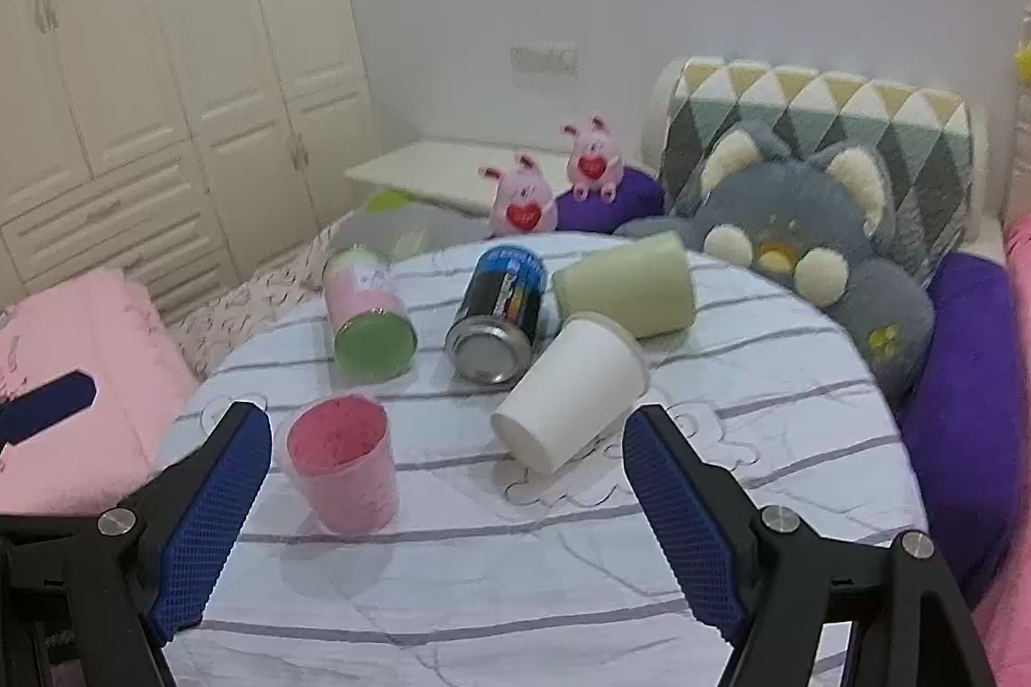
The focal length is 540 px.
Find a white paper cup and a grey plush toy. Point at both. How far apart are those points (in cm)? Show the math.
White paper cup: pixel (588, 380), depth ≈ 31.5 cm
Grey plush toy: pixel (813, 225), depth ≈ 75.2 cm
Gap across the image ≈ 54.7 cm
Depth gap = 75.2 − 31.5 = 43.7 cm
Distance = √(gap across the image² + depth gap²) = √(54.7² + 43.7²) = 70.0 cm
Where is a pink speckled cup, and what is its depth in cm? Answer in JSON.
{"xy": [339, 439], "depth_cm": 32.9}
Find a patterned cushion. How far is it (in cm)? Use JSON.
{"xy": [847, 102], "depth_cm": 80.1}
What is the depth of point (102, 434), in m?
0.72
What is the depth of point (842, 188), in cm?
73.5
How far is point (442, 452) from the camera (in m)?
0.36
